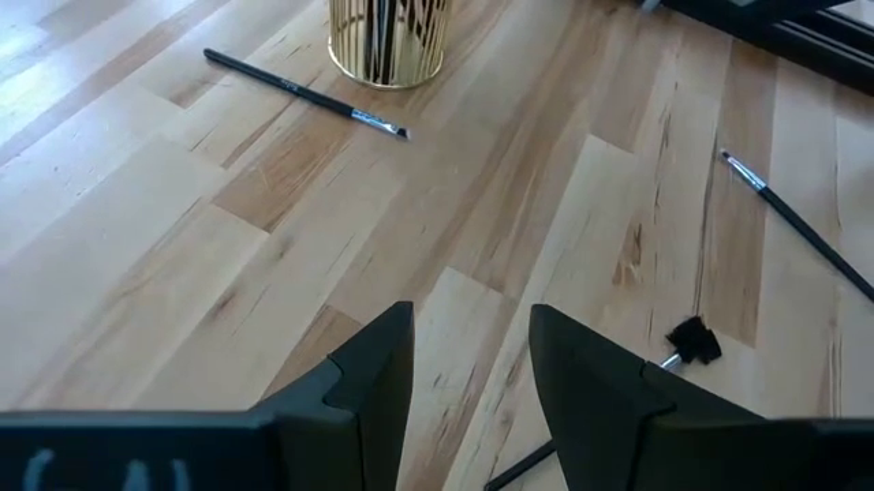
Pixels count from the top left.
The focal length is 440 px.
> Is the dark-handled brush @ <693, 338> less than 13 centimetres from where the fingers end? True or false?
False
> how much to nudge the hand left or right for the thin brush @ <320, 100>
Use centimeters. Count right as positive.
-8.6
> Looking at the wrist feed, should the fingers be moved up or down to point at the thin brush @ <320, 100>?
up
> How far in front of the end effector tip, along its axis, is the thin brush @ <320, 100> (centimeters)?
19.5
